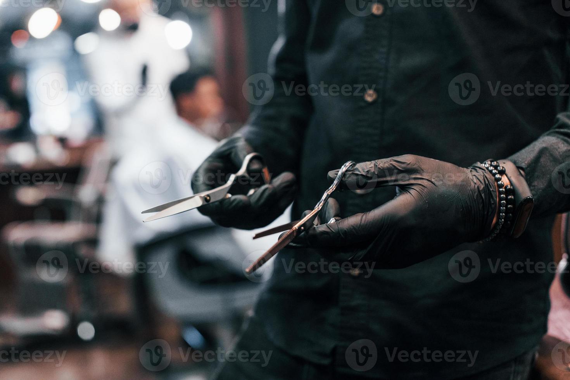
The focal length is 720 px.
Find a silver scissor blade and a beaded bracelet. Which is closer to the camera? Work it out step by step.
Silver scissor blade: at (192, 201), depth: about 77.6 cm
Beaded bracelet: at (502, 200), depth: about 66.1 cm
Compare the depths: 66.1 < 77.6
Answer: beaded bracelet
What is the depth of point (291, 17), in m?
0.887
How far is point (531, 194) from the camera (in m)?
0.666
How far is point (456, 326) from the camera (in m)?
0.748
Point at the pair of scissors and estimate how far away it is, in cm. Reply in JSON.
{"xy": [209, 194], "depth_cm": 79.3}
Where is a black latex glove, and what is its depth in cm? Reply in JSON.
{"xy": [413, 211], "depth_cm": 63.0}
